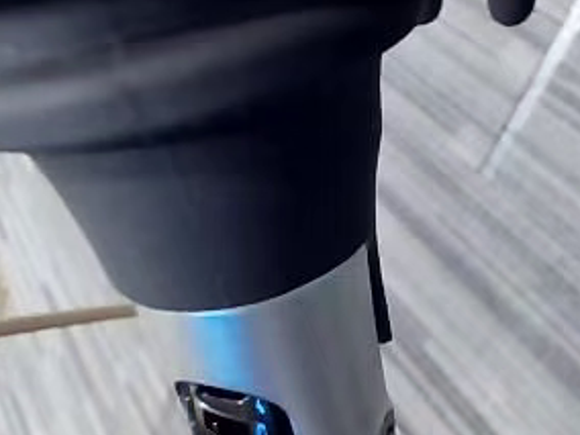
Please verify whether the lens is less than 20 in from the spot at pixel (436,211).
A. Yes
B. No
B. No
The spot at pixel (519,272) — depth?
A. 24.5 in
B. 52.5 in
A. 24.5 in
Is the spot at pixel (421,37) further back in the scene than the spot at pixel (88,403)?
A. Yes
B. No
B. No
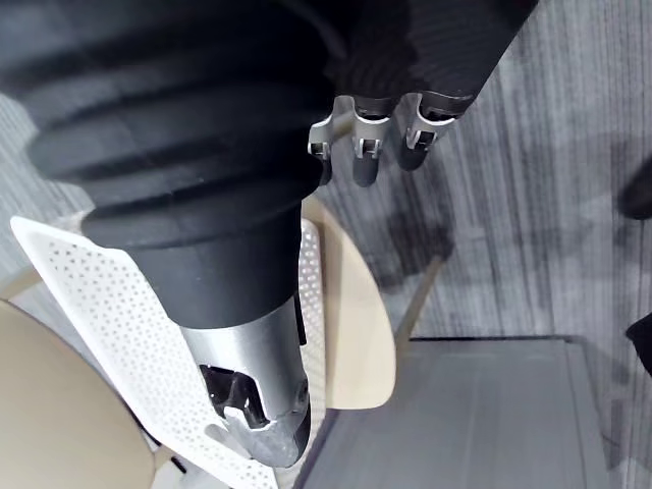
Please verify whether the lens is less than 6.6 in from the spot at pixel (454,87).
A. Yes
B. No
A. Yes
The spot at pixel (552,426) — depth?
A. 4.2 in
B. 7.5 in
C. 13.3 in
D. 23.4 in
D. 23.4 in
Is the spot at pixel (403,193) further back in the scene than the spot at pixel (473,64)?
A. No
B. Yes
B. Yes
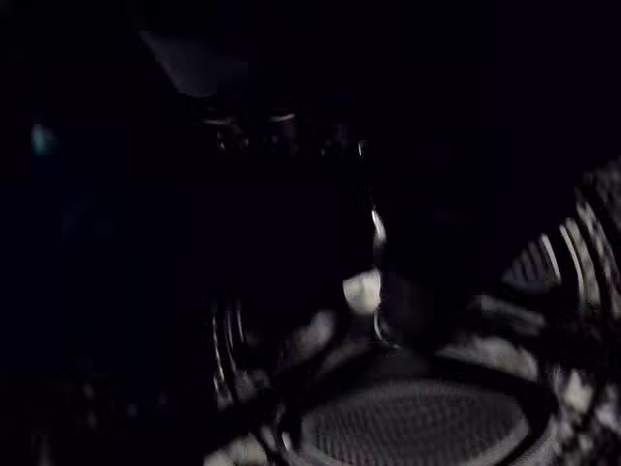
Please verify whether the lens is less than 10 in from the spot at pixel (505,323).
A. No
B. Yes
B. Yes
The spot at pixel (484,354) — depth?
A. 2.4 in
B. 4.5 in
B. 4.5 in
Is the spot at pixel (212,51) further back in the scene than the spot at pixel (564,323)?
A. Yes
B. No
B. No
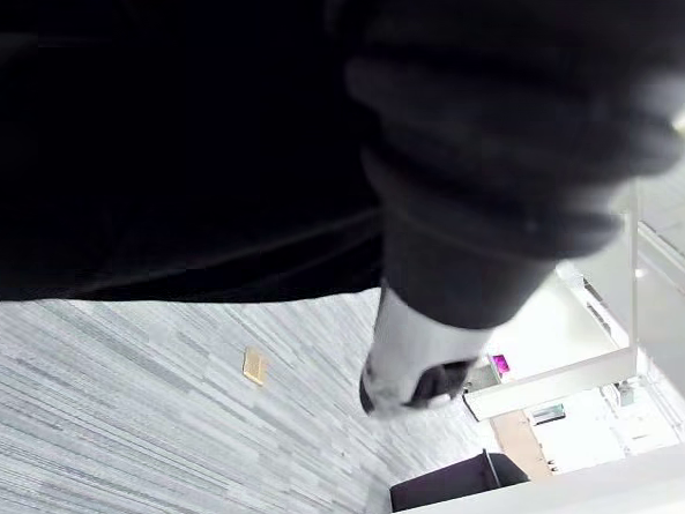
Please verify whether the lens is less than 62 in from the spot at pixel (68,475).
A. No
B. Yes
B. Yes
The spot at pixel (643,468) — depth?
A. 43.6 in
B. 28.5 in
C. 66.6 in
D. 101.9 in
A. 43.6 in
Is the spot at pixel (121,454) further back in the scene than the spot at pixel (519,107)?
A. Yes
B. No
A. Yes
